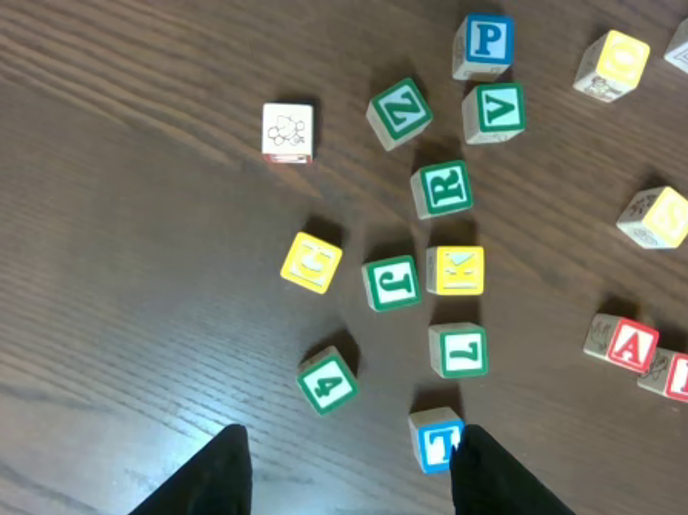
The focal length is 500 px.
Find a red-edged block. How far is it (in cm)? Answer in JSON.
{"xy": [633, 338], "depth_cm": 32.2}
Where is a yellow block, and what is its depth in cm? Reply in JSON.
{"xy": [308, 266], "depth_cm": 30.8}
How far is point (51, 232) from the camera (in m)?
0.324
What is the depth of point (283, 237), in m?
0.334
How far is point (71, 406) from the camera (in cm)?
32.8
